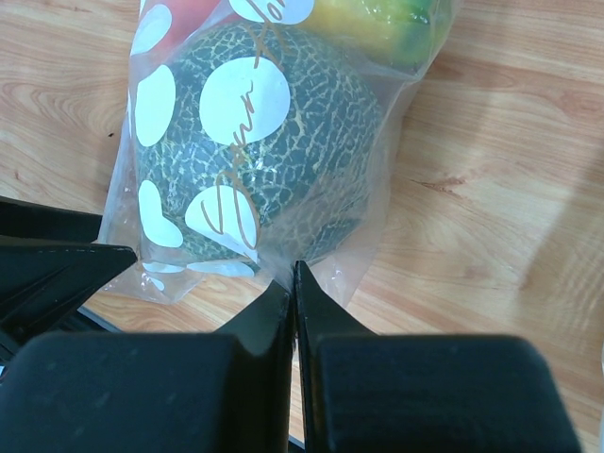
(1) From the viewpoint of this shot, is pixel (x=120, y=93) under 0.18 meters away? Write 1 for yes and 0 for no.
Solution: 0
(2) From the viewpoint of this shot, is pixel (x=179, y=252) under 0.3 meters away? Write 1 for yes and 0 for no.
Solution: 1
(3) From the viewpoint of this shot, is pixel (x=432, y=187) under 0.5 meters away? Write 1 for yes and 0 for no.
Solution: 1
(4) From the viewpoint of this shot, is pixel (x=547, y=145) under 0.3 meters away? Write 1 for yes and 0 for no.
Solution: 1
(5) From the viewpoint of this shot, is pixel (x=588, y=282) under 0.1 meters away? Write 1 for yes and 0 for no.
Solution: 0
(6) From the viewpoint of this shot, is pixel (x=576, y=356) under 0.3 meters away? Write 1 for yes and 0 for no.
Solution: 1
